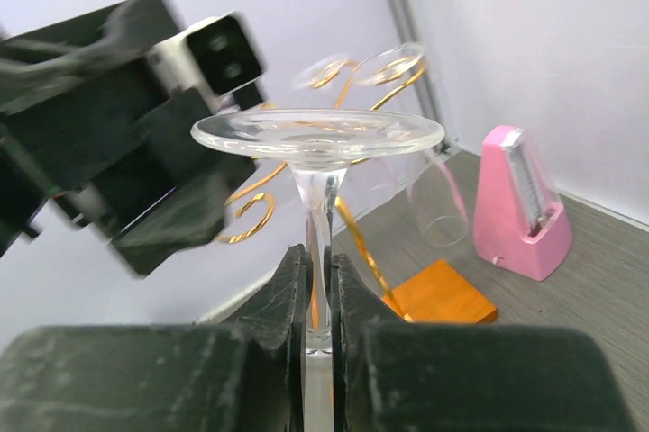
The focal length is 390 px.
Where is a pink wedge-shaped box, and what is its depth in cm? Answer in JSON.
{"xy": [524, 238], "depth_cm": 49.1}
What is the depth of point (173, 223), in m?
0.16
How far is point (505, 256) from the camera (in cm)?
53.2
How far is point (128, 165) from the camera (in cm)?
20.0
